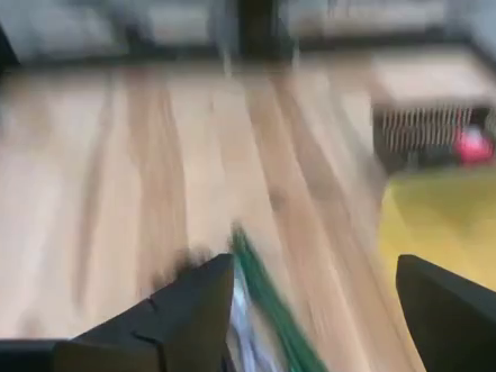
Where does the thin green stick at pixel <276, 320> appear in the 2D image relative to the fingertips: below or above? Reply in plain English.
The thin green stick at pixel <276, 320> appears below the fingertips in the 2D image.
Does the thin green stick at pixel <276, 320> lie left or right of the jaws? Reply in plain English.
Compared with the jaws, the thin green stick at pixel <276, 320> is off to the left.
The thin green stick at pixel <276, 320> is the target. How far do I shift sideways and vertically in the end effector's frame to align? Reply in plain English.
The in-plane displacement from the gripper axis to the thin green stick at pixel <276, 320> amounts to 0.6 in to the left and 5.3 in down.
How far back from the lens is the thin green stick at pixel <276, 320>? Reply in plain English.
From the viewpoint of this photo, the thin green stick at pixel <276, 320> is 11.5 in away.
